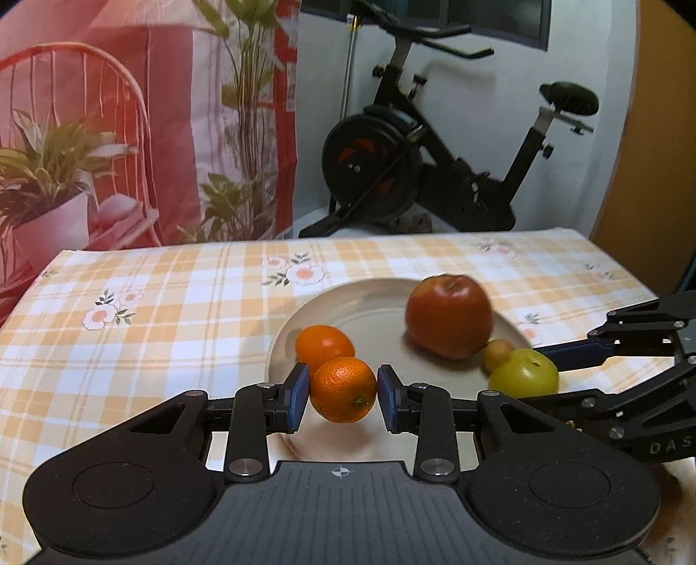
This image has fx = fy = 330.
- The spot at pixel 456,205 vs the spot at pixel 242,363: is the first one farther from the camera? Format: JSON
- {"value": true}
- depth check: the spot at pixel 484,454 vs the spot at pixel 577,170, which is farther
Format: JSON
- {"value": "spot at pixel 577,170"}
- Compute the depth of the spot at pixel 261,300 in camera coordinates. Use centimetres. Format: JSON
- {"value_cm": 28.8}
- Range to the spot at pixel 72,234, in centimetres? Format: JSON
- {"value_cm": 36.6}
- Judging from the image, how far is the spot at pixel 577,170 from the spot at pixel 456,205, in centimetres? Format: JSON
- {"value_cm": 57.5}
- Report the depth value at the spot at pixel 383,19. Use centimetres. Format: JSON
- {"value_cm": 83.1}
